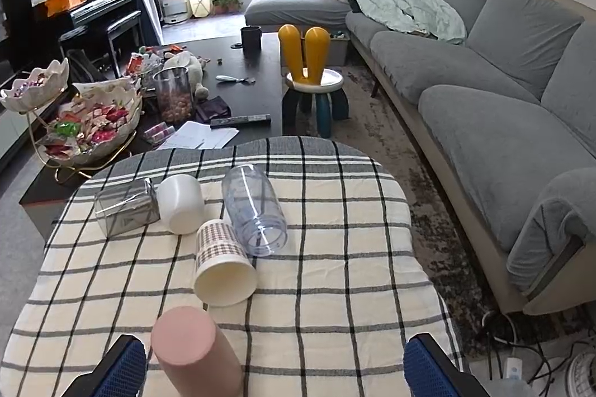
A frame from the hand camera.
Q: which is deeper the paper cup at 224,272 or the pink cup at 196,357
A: paper cup
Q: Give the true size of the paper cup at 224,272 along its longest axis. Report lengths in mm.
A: 101
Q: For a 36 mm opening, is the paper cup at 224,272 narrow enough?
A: no
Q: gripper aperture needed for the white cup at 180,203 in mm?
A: 65
